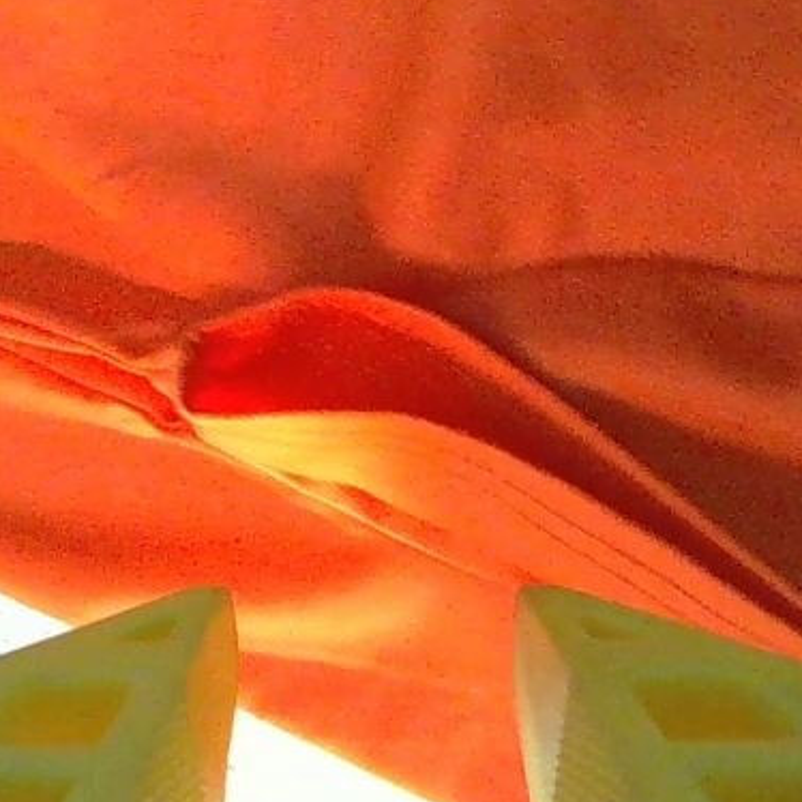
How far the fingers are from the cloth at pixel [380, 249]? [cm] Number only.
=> 11.1
